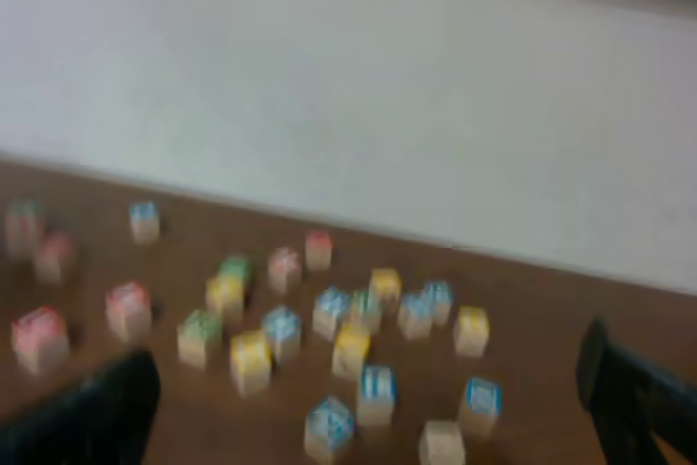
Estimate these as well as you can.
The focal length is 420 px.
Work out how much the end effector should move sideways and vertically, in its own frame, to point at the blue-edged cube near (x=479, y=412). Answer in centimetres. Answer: Move 10.0 cm right and 23.0 cm down.
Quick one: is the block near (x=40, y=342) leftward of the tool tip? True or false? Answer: true
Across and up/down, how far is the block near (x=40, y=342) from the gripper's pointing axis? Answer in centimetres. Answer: It's 28.2 cm left and 16.5 cm down.
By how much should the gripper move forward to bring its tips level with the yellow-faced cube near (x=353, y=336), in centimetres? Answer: About 26.0 cm along the axis.
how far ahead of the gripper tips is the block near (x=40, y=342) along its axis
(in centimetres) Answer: 21.1 cm in the pointing direction.
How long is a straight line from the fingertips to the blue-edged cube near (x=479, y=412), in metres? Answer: Looks like 0.321 m.
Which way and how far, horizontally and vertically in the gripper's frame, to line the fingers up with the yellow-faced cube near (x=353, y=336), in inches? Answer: Go 0.5 in left and 7.7 in down.
